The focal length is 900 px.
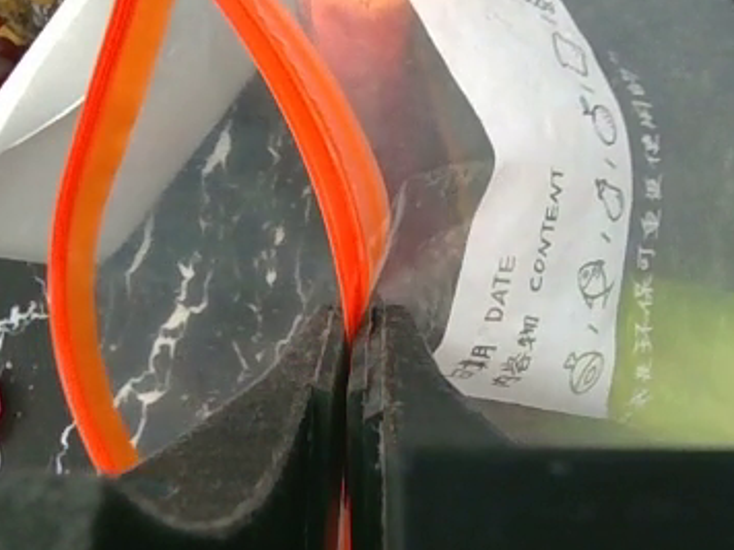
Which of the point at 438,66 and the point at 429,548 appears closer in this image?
the point at 429,548

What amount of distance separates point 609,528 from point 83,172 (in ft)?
0.567

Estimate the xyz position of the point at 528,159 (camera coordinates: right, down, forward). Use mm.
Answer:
(29, -20, 155)

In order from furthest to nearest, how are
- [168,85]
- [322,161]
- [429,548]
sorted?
1. [168,85]
2. [322,161]
3. [429,548]

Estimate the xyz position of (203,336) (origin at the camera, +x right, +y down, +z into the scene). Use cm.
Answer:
(-8.8, 3.3, 49.3)

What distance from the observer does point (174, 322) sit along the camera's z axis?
504 mm

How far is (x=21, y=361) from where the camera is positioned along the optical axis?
1.815ft

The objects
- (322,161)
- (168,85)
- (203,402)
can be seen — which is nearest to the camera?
(322,161)

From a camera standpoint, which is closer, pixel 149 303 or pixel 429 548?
pixel 429 548

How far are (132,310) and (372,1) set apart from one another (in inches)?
15.51

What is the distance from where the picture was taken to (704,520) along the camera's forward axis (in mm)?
33

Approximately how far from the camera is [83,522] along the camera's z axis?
0.133 ft

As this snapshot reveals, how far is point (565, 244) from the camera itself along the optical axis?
160 mm

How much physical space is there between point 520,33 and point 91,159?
0.301 feet

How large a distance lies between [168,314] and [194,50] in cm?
14.9

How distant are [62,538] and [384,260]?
10.1 cm

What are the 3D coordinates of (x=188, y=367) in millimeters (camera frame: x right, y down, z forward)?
(-96, 50, 493)

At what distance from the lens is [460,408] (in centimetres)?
9.8

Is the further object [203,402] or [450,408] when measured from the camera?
[203,402]

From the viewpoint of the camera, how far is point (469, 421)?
0.094 m

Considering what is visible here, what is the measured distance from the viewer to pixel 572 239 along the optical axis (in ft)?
0.529

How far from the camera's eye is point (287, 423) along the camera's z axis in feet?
0.314

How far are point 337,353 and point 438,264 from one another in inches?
0.95
